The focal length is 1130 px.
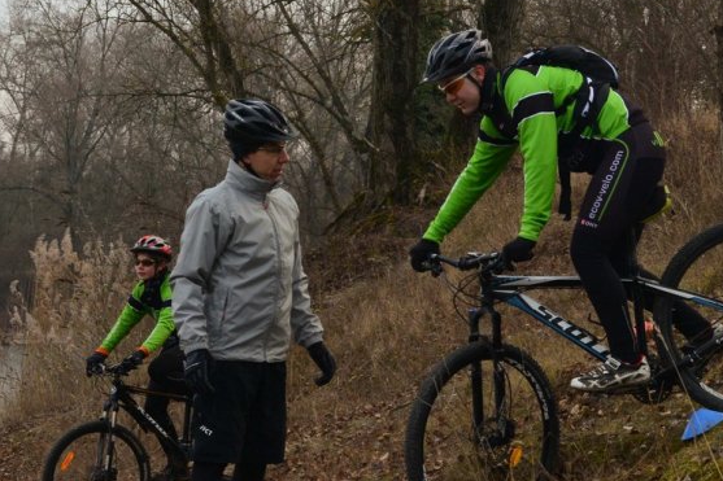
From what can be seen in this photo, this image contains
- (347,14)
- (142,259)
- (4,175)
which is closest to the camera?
(142,259)

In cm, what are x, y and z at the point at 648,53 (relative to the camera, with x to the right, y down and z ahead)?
(365, -238, 1428)

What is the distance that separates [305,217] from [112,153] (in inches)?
906

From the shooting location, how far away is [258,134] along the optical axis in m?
4.99

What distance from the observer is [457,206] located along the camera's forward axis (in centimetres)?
533

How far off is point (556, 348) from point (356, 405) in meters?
2.35

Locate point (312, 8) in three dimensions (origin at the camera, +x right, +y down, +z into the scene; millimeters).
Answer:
(-863, -4074, 19827)

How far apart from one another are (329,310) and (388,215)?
2.93 metres

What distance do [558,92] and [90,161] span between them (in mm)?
48163

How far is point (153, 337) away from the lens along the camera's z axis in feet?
26.7

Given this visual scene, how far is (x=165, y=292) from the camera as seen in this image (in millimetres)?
8496

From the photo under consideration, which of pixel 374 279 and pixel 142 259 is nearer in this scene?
pixel 142 259

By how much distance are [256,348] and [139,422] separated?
4060 mm

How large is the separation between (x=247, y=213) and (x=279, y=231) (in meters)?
0.19

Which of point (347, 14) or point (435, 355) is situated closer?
point (435, 355)

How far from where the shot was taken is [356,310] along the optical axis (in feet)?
44.9

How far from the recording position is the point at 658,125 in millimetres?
13143

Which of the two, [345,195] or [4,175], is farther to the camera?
[4,175]

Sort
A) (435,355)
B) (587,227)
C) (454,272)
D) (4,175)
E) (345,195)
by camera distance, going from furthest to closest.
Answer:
(4,175) > (345,195) > (454,272) > (435,355) > (587,227)

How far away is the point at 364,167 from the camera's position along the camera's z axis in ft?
66.3

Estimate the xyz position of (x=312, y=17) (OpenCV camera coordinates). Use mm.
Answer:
(-834, -3782, 19152)

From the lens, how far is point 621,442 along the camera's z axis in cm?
555

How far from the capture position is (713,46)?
1297cm
